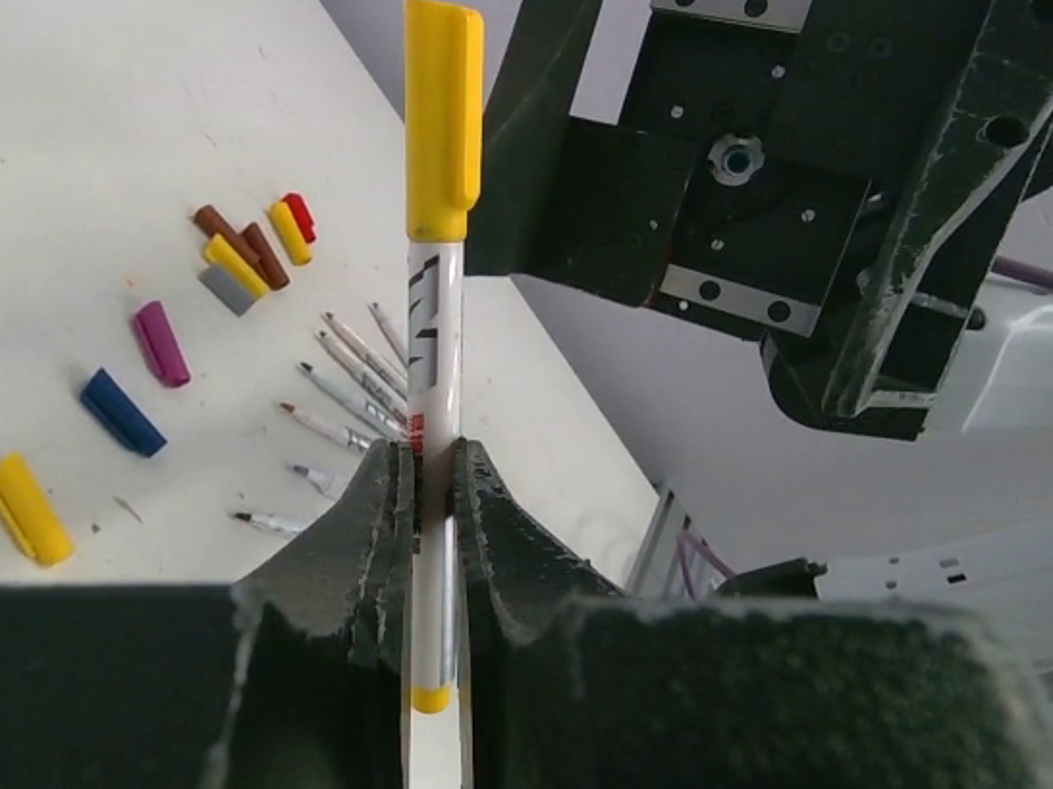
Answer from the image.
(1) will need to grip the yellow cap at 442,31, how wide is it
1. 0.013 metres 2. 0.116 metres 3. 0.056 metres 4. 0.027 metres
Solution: 1
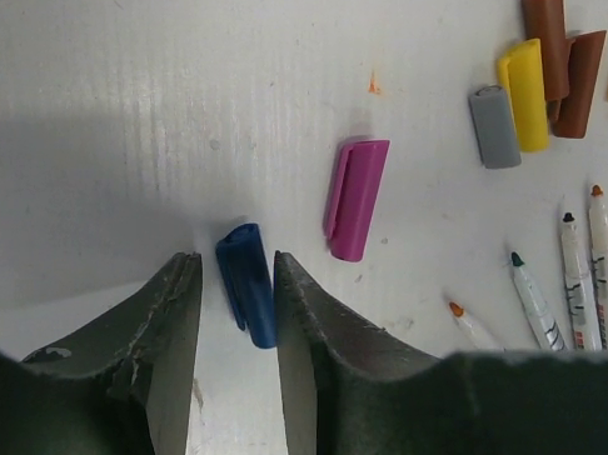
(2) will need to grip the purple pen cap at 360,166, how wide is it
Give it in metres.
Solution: 0.014 metres
